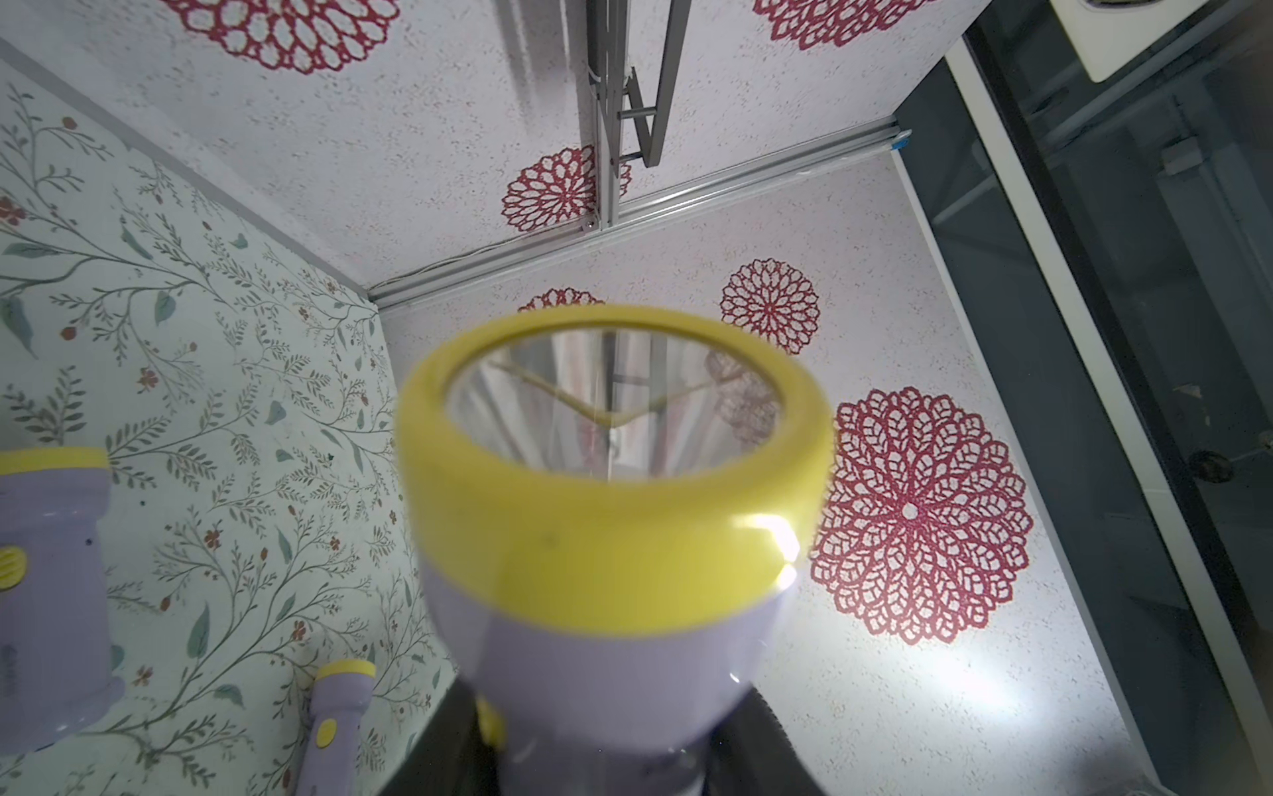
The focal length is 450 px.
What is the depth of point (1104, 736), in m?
0.715
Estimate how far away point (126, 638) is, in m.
0.247
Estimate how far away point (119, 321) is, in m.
0.295
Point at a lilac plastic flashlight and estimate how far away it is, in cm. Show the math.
Position in the image: (347, 678)
Edges: (311, 724), (359, 734)
Apparent size = √((359 − 311)² + (734 − 724)²) = 49 px
Real size ≈ 3.6 cm
Depth = focal length × real size ÷ apparent size = 450 × 3.6 ÷ 49 = 33.1 cm
